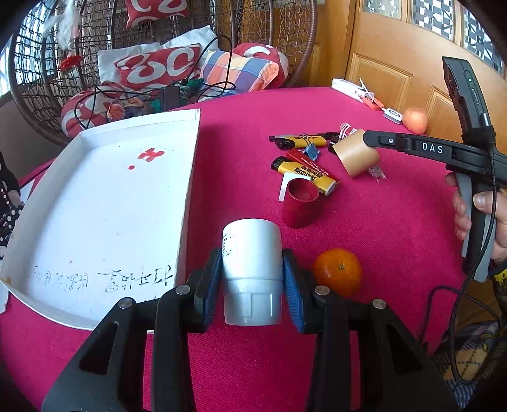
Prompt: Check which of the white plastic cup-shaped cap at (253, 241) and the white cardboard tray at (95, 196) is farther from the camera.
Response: the white cardboard tray

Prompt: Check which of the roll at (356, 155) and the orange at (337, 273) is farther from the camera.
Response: the roll

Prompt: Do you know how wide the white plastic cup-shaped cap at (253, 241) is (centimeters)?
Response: 3.2 cm

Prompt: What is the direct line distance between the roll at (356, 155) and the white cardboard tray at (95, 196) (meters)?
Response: 0.328 m

